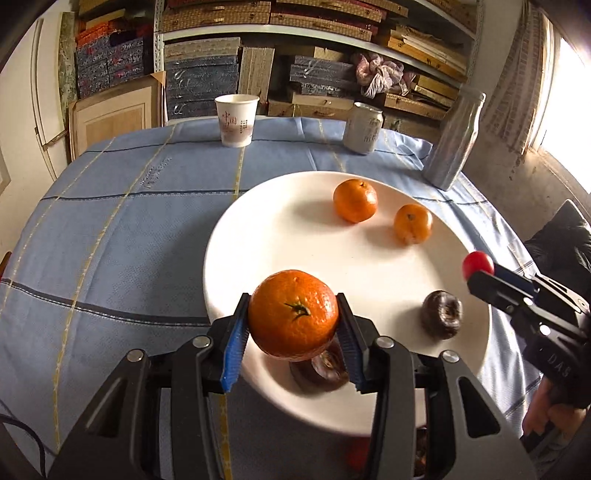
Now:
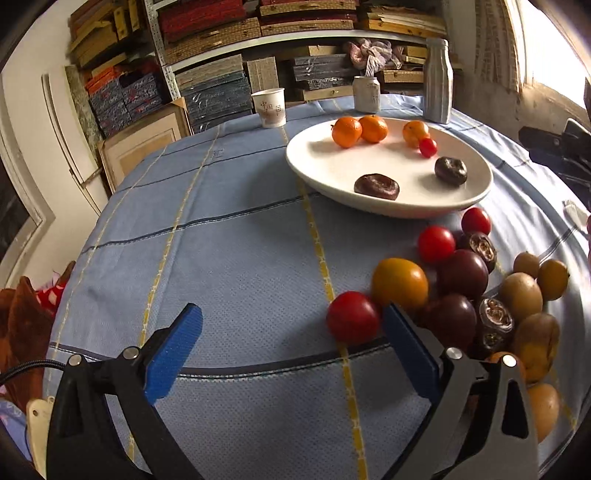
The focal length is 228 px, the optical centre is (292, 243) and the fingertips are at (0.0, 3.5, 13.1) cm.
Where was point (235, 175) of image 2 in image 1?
[153, 231]
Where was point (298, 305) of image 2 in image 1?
out of view
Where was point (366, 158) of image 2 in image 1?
[331, 257]
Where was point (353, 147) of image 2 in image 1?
[318, 229]
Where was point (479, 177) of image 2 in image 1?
[475, 330]
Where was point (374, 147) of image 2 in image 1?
[349, 231]
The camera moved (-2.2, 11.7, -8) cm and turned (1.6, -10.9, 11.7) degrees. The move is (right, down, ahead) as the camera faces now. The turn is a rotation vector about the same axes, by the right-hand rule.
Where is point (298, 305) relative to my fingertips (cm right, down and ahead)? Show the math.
Same point in image 1: out of view, so can't triangulate
Estimated depth ≈ 15.4 cm
Right of the camera = (x - centre x) · depth / focal length = (298 - 292) · 15.4 / 228 = 0.4 cm
Down from the camera = (y - centre y) · depth / focal length = (305 - 243) · 15.4 / 228 = 4.2 cm
Offset = (right, down, depth) - fingertips = (0.4, 4.2, 15.4) - (0.0, 3.5, 13.1) = (0.4, 0.7, 2.3) cm
Between the fingers? no
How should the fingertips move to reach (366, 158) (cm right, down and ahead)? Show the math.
Same point in image 1: (331, 257)
Lens distortion: too large to triangulate
Estimated depth ≈ 27.1 cm
Right of the camera ≈ 9.7 cm
Down from the camera ≈ -11.0 cm
Offset = (right, down, depth) - fingertips = (9.7, -11.0, 27.1) - (0.0, 3.5, 13.1) = (9.7, -14.5, 14.0) cm
Between the fingers? no
